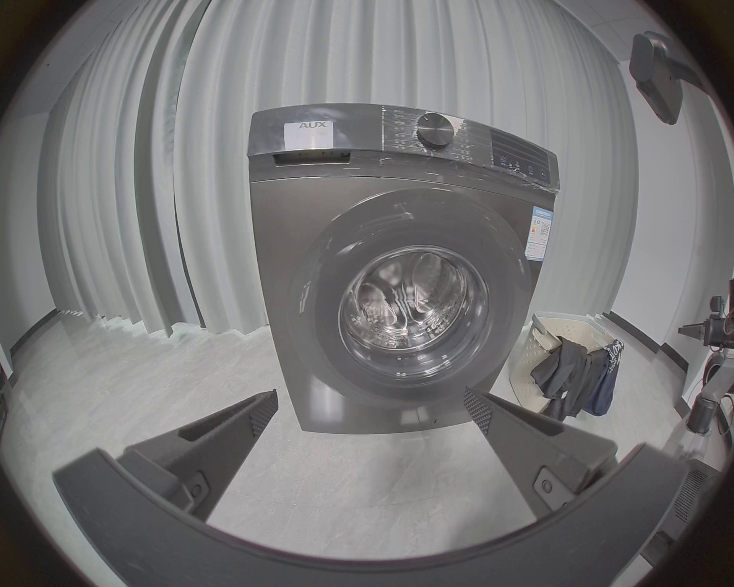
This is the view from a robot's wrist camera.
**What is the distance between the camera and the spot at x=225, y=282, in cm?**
about 89.3 centimeters

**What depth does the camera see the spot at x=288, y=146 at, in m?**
about 0.244 meters

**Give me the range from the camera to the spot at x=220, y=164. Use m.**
about 0.662 meters

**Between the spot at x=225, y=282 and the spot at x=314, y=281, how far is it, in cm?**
about 86.3 centimeters

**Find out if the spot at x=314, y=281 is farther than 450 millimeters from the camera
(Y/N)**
N

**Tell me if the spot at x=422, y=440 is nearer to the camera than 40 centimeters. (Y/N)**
N

